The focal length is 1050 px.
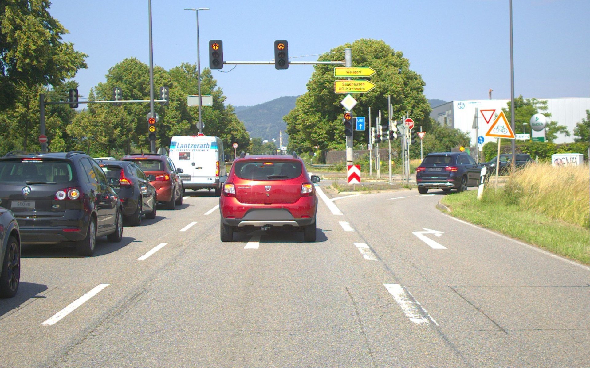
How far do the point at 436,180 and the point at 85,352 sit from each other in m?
33.2

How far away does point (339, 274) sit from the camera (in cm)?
1380

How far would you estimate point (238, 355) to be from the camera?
810 cm

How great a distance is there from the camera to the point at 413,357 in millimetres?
7893

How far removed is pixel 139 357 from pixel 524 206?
2111 cm

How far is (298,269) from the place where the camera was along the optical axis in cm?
1408

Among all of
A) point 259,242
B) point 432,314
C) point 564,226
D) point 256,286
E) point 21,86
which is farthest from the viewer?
point 21,86

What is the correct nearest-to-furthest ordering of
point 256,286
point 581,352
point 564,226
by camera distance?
point 581,352, point 256,286, point 564,226

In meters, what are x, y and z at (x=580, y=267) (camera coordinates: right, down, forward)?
(3.92, 1.19, 14.38)

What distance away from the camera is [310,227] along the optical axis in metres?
18.6

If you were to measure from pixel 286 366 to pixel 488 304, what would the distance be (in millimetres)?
3821

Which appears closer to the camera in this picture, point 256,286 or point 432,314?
point 432,314

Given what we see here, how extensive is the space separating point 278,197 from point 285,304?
740 centimetres

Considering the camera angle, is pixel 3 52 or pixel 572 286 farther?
pixel 3 52

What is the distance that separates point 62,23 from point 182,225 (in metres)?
52.4

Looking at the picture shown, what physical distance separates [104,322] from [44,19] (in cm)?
6103

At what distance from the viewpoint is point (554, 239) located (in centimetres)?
1801

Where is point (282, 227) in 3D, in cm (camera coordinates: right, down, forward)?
(-19, 83, 1880)

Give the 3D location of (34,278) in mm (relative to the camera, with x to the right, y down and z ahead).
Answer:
(-3223, 1218, 13109)

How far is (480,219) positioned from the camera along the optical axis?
2440cm

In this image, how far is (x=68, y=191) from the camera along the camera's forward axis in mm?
15453

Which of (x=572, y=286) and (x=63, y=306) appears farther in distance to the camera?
(x=572, y=286)

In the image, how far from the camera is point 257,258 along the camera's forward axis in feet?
51.5
